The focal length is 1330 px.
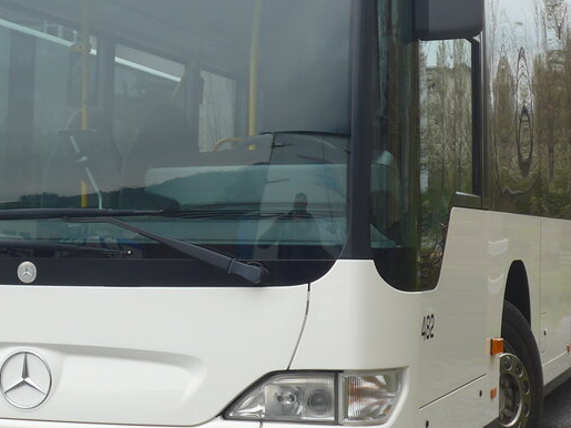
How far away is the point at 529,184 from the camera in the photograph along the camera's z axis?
746cm

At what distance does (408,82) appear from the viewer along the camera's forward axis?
4741mm

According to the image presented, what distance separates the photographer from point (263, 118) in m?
4.50

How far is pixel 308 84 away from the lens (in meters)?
4.50

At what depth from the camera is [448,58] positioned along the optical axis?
559cm

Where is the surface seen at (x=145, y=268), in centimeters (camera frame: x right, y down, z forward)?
(-47, 19, 450)

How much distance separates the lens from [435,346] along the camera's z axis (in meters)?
4.98

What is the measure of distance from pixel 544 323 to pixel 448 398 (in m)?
2.58

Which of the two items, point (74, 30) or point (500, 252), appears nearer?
point (74, 30)

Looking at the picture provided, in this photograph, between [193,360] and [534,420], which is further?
[534,420]

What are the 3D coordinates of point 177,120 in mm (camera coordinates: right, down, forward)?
(-372, -325, 4592)

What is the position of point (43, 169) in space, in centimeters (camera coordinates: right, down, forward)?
(-85, -16, 465)

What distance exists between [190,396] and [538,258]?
357cm

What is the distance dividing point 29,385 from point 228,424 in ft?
2.42

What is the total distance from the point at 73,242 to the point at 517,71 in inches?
141

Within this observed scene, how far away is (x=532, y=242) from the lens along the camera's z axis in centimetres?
742

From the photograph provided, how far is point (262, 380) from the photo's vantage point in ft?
14.5

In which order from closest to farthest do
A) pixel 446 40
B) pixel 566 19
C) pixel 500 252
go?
pixel 446 40
pixel 500 252
pixel 566 19

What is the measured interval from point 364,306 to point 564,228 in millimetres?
4572

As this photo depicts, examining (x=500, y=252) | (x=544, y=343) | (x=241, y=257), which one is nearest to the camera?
(x=241, y=257)

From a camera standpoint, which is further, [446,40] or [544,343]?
[544,343]

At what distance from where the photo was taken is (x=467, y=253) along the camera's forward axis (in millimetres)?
5677

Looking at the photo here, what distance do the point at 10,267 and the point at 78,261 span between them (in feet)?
0.85
